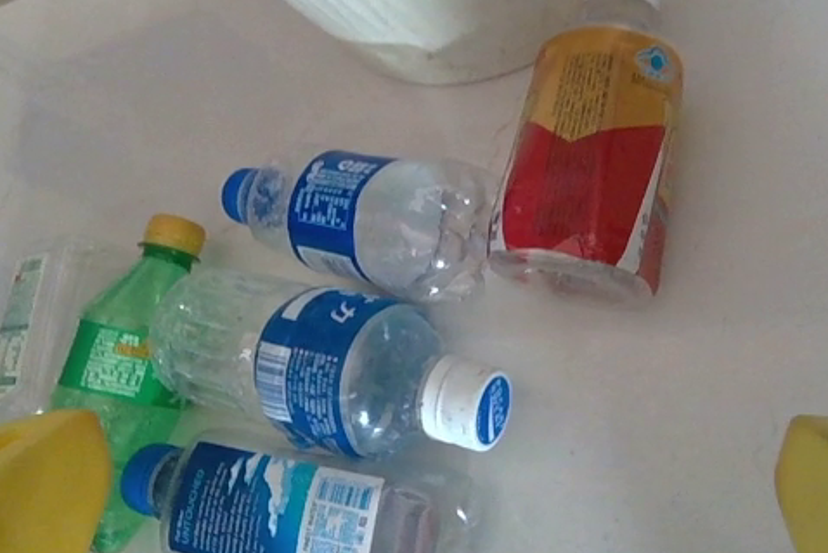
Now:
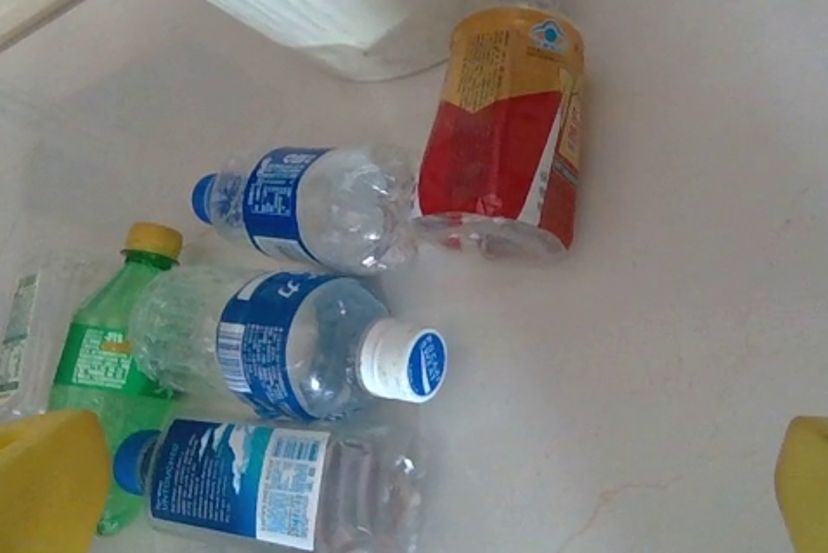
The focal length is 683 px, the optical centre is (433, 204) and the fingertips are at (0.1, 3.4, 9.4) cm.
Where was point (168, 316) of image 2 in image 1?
[198, 326]
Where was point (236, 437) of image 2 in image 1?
[273, 472]
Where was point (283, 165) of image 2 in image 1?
[338, 172]
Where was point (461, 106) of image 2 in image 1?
[556, 132]
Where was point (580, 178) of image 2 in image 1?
[669, 217]
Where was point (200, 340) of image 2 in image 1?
[234, 357]
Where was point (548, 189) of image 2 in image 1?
[647, 233]
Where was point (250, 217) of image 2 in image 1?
[296, 225]
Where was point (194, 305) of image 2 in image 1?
[229, 318]
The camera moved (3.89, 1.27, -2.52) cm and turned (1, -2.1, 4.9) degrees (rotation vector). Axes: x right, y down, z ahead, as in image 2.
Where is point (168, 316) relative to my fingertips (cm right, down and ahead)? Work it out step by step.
Match in image 1: (198, 326)
Lens distortion: small
With the camera's turn undone = (198, 326) rotated by (-1, 2.1, -4.9) degrees = (236, 355)
Disparity in x = 236 − 168 = 68 px
Pixels from centre = 236 − 433 = -197 px
Depth = (focal length × move right − pixels from centre × move ahead) ÷ disparity = (683 × 3.89 − (-197) × (-2.52)) ÷ 68 = (2656.87 − 496.44) ÷ 68 = 2160.43 ÷ 68 = 31.8 cm
Right of the camera = (x − centre x) × depth ÷ focal length = (168 − 433) × 31.8 ÷ 683 = -12.3 cm
Down from the camera = (y − centre y) × depth ÷ focal length = (316 − 204) × 31.8 ÷ 683 = 5.2 cm
From the fingertips = (right, down, depth) − fingertips = (-12.3, 5.2, 31.8) − (0.1, 3.4, 9.4) = (-12.4, 1.8, 22.4) cm
Between the fingers? no
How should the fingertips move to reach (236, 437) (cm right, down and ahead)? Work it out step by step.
Match in image 1: (273, 472)
Lens distortion: small
With the camera's turn undone = (273, 472) rotated by (-1, 2.1, -4.9) degrees = (322, 495)
Disparity in x = 322 − 236 = 86 px
Pixels from centre = 322 − 433 = -111 px
Depth = (focal length × move right − pixels from centre × move ahead) ÷ disparity = (683 × 3.89 − (-111) × (-2.52)) ÷ 86 = (2656.87 − 279.72) ÷ 86 = 2377.15 ÷ 86 = 27.6 cm
Right of the camera = (x − centre x) × depth ÷ focal length = (236 − 433) × 27.6 ÷ 683 = -8.0 cm
Down from the camera = (y − centre y) × depth ÷ focal length = (437 − 204) × 27.6 ÷ 683 = 9.4 cm
From the fingertips = (right, down, depth) − fingertips = (-8.0, 9.4, 27.6) − (0.1, 3.4, 9.4) = (-8.1, 6.0, 18.2) cm
Between the fingers? no
